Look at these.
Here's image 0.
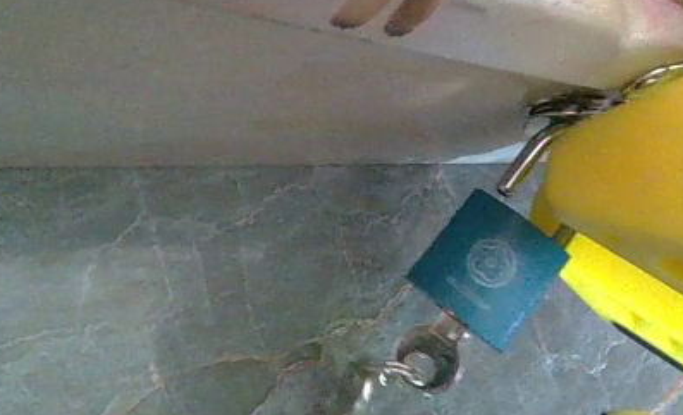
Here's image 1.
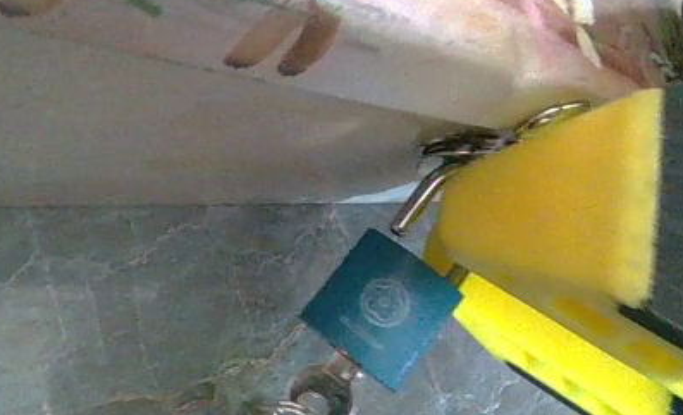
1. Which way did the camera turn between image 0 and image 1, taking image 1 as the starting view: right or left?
Left
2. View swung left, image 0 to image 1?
No
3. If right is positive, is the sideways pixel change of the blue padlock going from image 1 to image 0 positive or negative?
Positive
